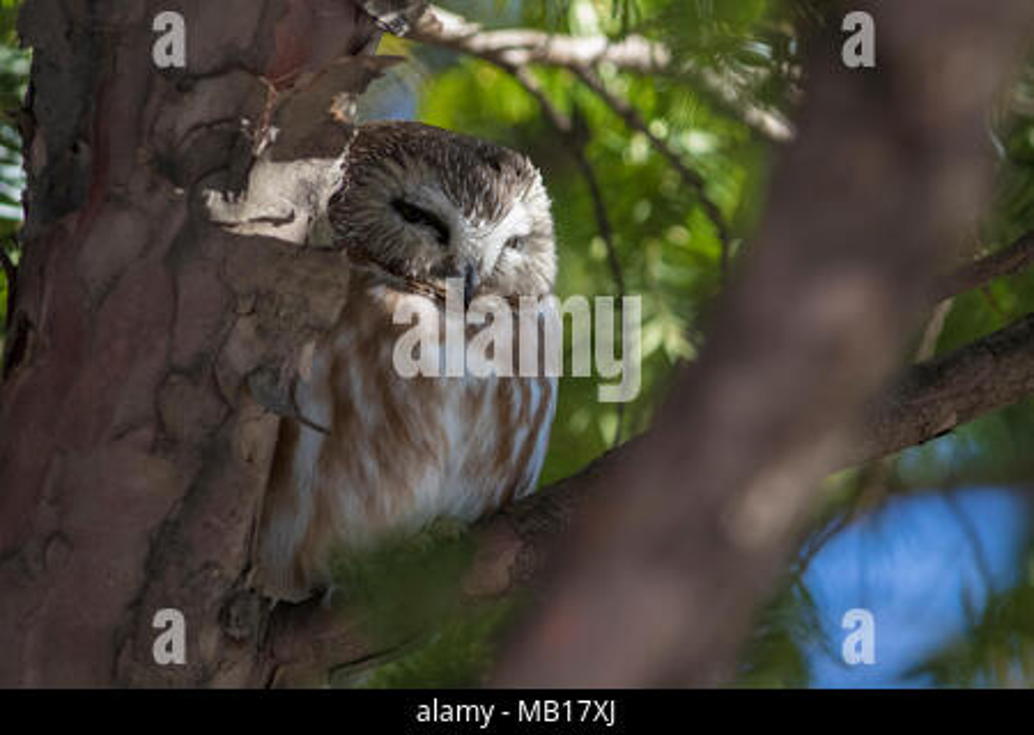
Estimate depth: the owl at pixel 359,384. In centimeters, please. Round it. Number only.
=> 62
Distance of the point at 217,19 from the lens? In centimeters, please. Round it. Number only.
=> 50
What distance separates the point at 623,318 from the camera? In centimeters, please. Round it. Number only.
=> 70
